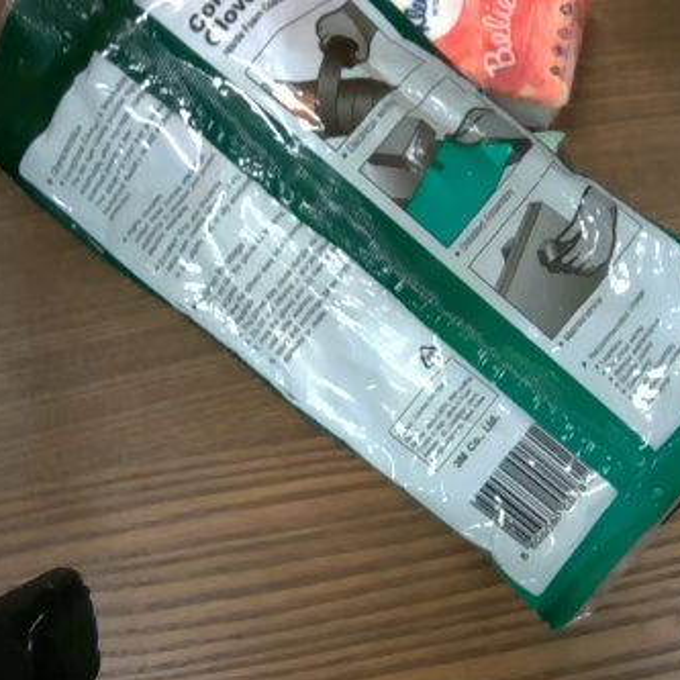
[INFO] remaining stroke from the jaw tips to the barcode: 119 millimeters.
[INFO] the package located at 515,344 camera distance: 225 millimeters.
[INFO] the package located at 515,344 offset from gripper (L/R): Right: 35 millimeters.
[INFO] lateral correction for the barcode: Right: 41 millimeters.
